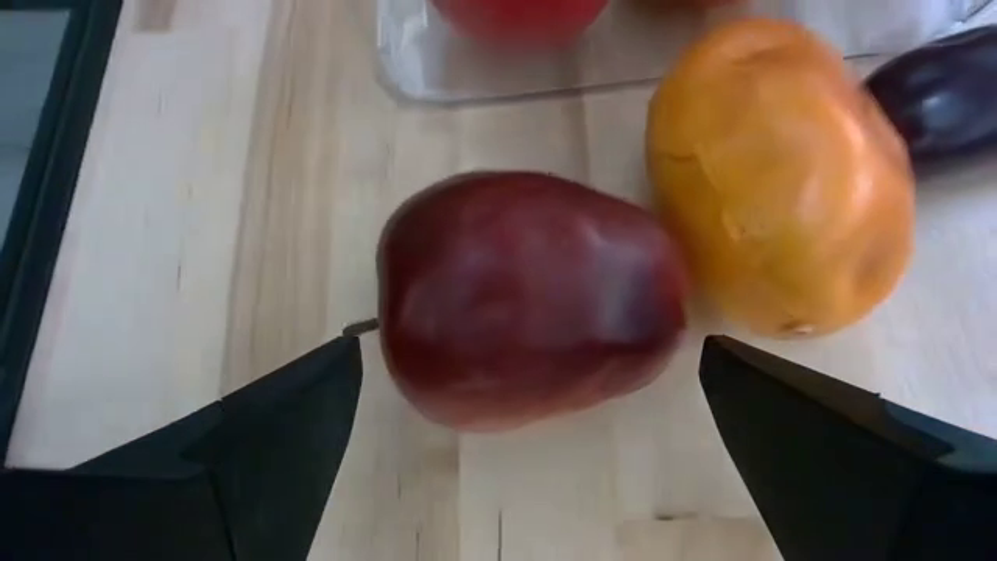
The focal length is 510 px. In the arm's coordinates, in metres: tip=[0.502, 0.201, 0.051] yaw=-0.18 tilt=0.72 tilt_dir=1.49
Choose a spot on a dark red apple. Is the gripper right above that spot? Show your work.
Dark red apple: pixel (530, 296)
Where the gripper would land: (544, 362)
Gap right in the image ≈ -0.002 m
Gap up in the image ≈ 0.011 m
Image right, in the arm's axes = (cos(yaw), sin(yaw)) = (cos(-0.18), sin(-0.18)) = (0.984, -0.179)
Image up, in the arm's axes = (-sin(yaw), cos(yaw)) = (0.179, 0.984)
Move = gap right × image right + gap up × image up = -0.002 × (0.984, -0.179) + 0.011 × (0.179, 0.984) = (0.000, 0.011) m
Goal = tip + move = (0.502, 0.201) + (0.000, 0.011) = (0.502, 0.212) m
Distance to move = √(0.000² + 0.011²) = 0.011 m
Lined up (within 0.02 m)? 0.011 < 0.02, so yes
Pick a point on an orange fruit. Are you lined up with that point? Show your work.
Orange fruit: pixel (781, 172)
Where the gripper would land: (544, 362)
Gap right in the image ≈ 0.054 m
Gap up in the image ≈ 0.039 m
Image right, in the arm's axes = (cos(yaw), sin(yaw)) = (cos(-0.18), sin(-0.18)) = (0.984, -0.179)
Image up, in the arm's axes = (-sin(yaw), cos(yaw)) = (0.179, 0.984)
Move = gap right × image right + gap up × image up = 0.054 × (0.984, -0.179) + 0.039 × (0.179, 0.984) = (0.060, 0.029) m
Goal = tip + move = (0.502, 0.201) + (0.060, 0.029) = (0.562, 0.230) m
Distance to move = √(0.060² + 0.029²) = 0.067 m
Lined up (within 0.02 m)? 0.067 ≥ 0.02, so no
